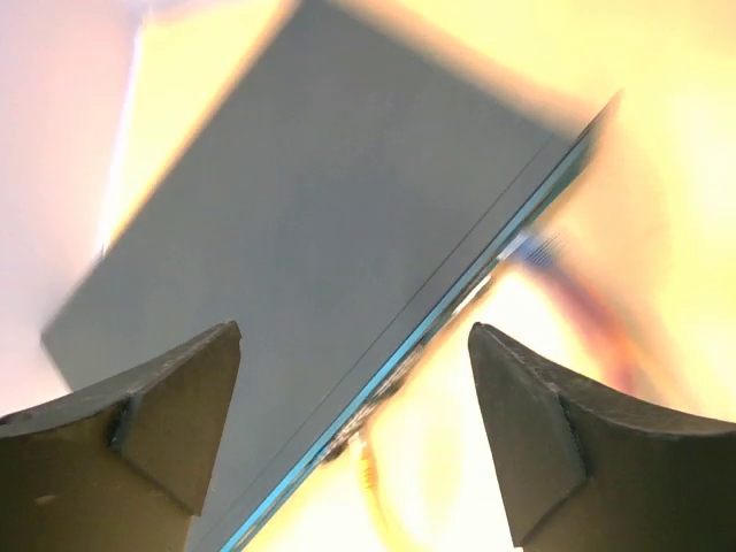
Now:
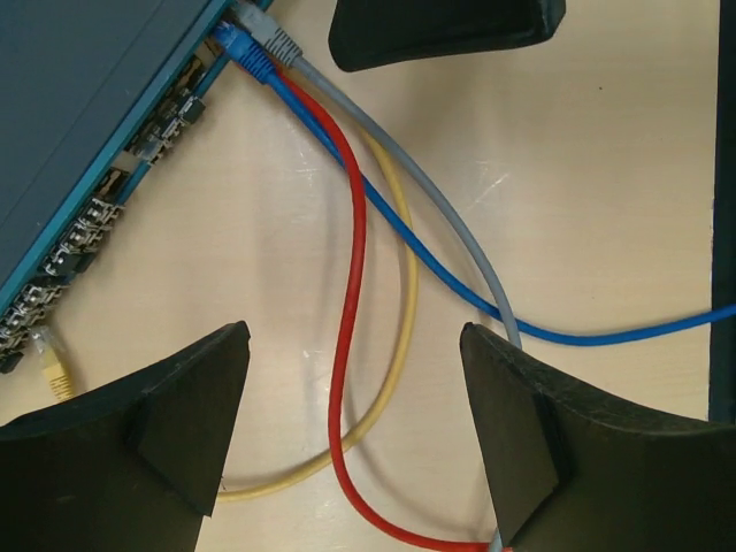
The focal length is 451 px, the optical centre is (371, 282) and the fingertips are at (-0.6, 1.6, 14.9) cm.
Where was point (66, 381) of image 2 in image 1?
[368, 474]
